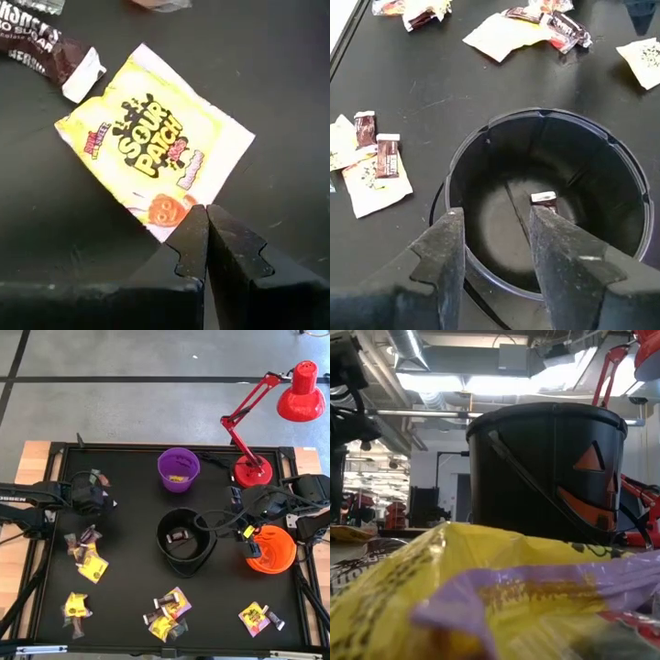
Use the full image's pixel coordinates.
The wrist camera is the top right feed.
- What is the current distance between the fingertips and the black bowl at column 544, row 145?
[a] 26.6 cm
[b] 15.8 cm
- a
